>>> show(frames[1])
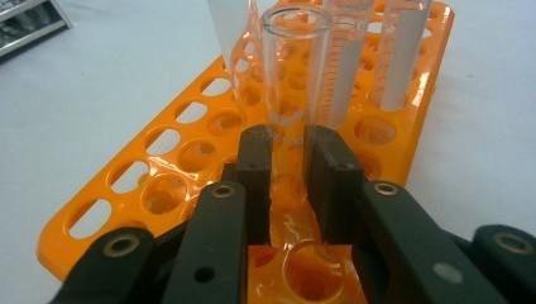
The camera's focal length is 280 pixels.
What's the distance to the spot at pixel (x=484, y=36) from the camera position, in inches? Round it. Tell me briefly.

Approximately 9 in.

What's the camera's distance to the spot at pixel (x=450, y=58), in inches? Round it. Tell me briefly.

9 in.

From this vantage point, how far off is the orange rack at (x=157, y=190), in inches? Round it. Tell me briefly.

Somewhere near 5 in.

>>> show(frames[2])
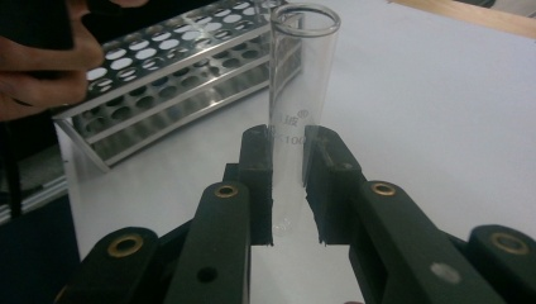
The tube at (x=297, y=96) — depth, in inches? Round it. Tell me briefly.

Its depth is about 3 in.

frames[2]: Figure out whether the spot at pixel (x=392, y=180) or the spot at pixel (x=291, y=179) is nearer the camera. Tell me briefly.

The nearer one is the spot at pixel (x=291, y=179).

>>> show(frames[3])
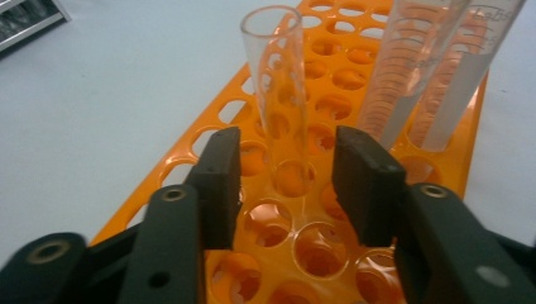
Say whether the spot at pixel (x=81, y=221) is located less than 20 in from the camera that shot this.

yes

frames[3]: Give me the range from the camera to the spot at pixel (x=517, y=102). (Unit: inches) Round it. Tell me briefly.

The spot at pixel (x=517, y=102) sits about 7 in away.

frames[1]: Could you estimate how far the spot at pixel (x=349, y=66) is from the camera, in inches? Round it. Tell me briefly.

Close to 4 in.

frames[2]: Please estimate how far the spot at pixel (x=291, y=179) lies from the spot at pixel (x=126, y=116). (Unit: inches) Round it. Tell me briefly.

roughly 8 in

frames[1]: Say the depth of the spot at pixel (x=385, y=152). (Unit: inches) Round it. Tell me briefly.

The depth is 4 in.

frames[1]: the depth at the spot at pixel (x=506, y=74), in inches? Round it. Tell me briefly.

Close to 8 in.

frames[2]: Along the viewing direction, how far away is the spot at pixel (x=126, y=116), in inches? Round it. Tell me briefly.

Looks like 10 in.

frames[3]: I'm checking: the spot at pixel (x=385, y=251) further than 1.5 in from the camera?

yes

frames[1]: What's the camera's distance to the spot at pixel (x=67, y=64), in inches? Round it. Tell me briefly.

I'd say 12 in.

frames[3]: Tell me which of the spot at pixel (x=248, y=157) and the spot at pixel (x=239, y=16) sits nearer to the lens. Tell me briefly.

I'd say the spot at pixel (x=248, y=157).

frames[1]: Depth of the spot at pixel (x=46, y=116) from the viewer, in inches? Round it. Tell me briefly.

Roughly 10 in.

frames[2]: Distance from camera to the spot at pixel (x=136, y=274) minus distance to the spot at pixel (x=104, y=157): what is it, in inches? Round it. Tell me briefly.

Roughly -8 in.

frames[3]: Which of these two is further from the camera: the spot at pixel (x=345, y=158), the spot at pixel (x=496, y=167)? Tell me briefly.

The spot at pixel (x=496, y=167) is the more distant one.

